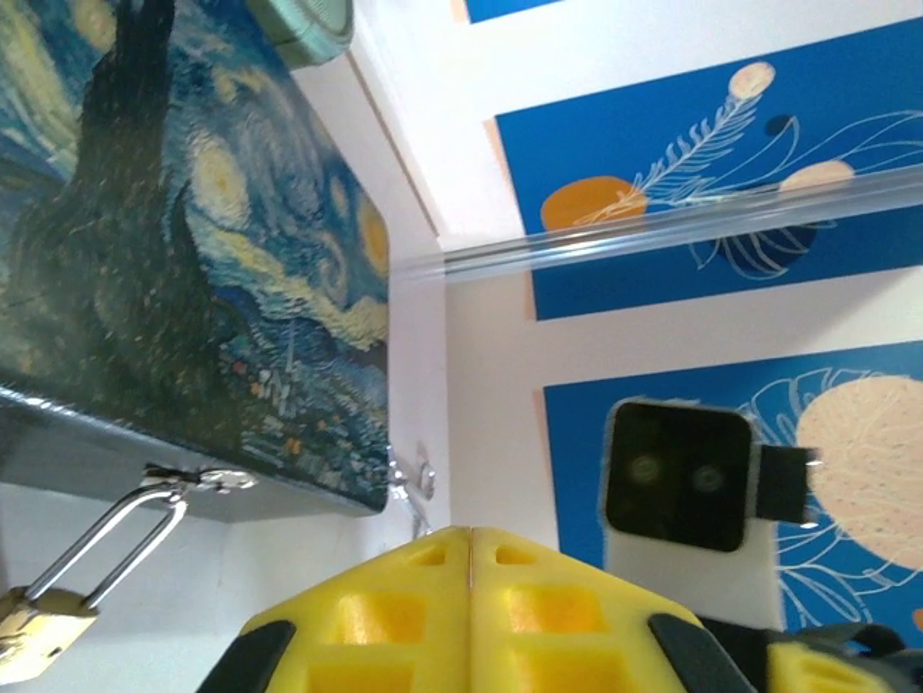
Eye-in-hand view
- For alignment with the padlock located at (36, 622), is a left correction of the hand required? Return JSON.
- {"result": true}
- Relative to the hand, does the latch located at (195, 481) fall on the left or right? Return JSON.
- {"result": "left"}
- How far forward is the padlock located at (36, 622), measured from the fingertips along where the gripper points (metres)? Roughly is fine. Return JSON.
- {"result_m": 0.05}
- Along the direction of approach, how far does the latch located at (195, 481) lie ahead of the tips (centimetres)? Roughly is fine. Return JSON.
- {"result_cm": 7}
